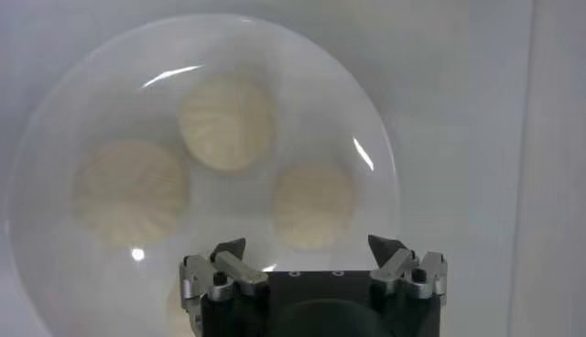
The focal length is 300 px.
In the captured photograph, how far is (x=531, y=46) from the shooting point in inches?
15.06

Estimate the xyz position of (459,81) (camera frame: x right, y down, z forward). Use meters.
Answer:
(0.191, -0.108, 0.348)

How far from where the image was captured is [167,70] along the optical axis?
0.779 ft

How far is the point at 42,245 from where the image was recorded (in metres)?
0.21

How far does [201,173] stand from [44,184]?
10.9cm

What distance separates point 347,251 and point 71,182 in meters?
0.24

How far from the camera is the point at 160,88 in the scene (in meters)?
0.24

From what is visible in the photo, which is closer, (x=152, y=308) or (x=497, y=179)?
(x=152, y=308)

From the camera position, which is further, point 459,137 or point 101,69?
point 459,137

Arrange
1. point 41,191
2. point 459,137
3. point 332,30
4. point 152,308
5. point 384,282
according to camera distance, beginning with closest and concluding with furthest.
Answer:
1. point 384,282
2. point 41,191
3. point 152,308
4. point 332,30
5. point 459,137

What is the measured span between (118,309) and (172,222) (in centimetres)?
8.1

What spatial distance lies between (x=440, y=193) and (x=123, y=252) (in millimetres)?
326

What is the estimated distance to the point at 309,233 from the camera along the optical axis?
29.1 cm

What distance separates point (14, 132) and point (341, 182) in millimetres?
266

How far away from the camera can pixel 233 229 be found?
27.0cm

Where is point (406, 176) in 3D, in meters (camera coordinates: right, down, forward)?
(0.122, 0.002, 0.330)

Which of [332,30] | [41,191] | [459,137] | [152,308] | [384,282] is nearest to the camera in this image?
[384,282]

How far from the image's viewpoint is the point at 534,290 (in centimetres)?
37.8

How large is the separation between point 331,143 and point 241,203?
103mm

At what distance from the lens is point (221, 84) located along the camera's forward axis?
254 mm

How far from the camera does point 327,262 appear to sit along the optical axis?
297 mm

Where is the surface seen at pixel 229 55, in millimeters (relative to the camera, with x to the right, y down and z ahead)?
(-55, -99, 252)

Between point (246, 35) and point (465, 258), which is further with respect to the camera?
point (465, 258)
